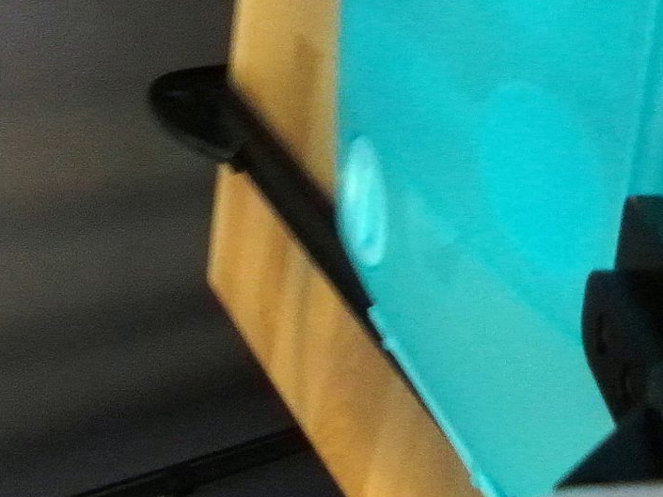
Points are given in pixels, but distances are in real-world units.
For the log: distance between pixel (36, 358) and pixel (317, 204)?
=> about 40.9 centimeters
For the log: distance between pixel (33, 381) and pixel (107, 129)?
=> about 23.5 centimeters
For the log: distance between pixel (180, 57) and pixel (620, 389)?
=> about 63.0 centimeters
